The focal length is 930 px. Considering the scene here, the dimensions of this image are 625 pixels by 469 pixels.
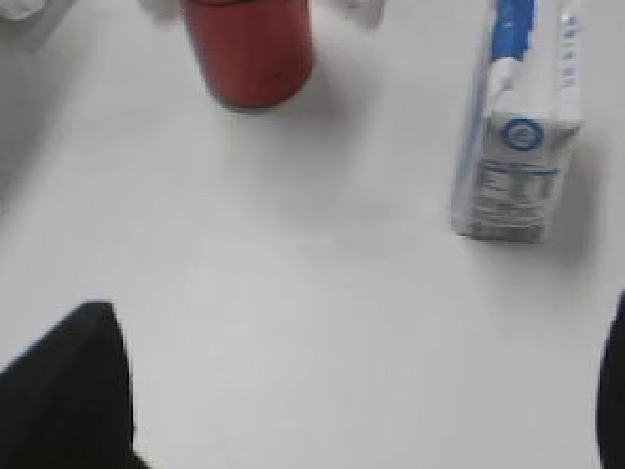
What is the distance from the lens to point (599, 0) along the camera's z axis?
0.435m

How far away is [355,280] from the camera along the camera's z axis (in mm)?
389

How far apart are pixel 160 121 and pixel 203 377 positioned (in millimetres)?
122

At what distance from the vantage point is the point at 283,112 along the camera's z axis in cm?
42.5

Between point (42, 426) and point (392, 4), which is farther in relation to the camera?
point (392, 4)

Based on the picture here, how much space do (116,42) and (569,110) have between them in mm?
236

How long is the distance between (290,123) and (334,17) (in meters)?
0.062

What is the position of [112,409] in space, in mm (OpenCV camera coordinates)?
(-24, 21, 115)

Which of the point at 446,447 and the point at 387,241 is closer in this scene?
the point at 446,447

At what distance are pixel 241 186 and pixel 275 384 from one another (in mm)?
90

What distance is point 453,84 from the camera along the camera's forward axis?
1.389ft

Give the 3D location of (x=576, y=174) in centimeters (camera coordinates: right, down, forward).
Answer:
(11.6, -2.6, 40.0)

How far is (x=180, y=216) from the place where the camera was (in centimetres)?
40.8

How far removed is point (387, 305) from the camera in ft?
1.259

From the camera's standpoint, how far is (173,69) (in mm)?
440

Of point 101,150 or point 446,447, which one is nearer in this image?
point 446,447

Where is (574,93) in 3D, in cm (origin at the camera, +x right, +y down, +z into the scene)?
(8.9, -4.8, 30.7)

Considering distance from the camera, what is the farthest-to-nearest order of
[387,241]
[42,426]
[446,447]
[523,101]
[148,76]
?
[148,76] → [387,241] → [446,447] → [523,101] → [42,426]

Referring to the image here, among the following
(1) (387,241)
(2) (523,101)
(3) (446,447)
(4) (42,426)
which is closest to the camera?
(4) (42,426)

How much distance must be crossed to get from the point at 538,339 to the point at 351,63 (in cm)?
15.5

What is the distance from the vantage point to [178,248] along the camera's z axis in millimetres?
402

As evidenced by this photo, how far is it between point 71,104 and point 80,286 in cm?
9.1

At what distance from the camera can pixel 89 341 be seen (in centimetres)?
10.7
